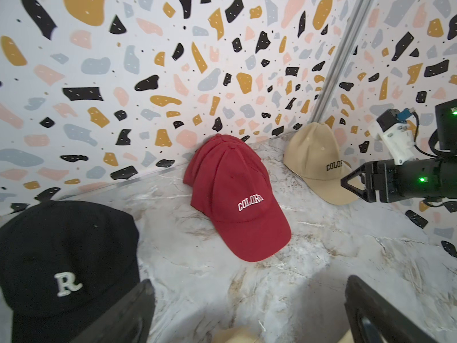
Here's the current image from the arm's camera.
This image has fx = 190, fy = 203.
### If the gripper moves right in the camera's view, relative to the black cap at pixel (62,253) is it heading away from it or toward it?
away from it

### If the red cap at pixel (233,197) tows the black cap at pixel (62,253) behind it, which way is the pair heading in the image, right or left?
right

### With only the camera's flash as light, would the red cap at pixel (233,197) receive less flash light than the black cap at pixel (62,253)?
yes

